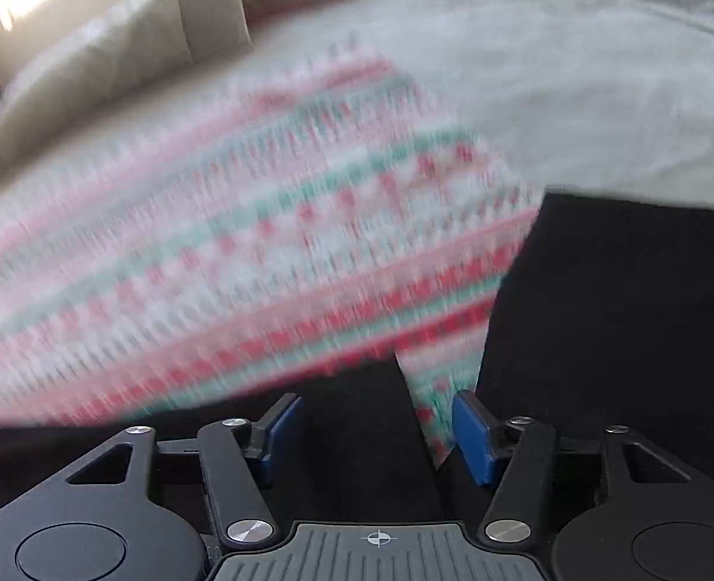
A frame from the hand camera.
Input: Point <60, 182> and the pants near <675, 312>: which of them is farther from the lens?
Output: point <60, 182>
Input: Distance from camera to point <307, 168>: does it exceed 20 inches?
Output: No.
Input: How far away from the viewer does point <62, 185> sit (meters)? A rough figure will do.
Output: 0.47
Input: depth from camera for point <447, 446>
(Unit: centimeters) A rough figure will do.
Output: 14
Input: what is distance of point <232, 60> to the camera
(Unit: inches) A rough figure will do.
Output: 24
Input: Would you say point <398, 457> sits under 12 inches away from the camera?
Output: Yes.
